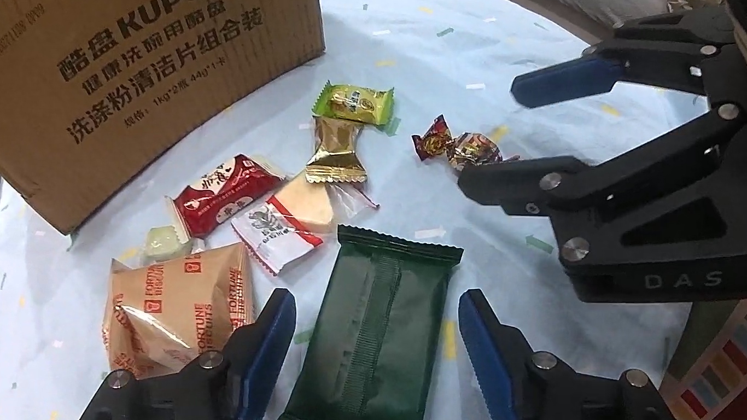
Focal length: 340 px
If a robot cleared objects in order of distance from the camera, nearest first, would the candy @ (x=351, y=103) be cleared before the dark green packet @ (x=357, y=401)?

No.

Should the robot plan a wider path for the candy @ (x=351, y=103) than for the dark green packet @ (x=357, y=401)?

No.

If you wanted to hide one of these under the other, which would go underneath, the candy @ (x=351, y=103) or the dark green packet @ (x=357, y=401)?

The candy.

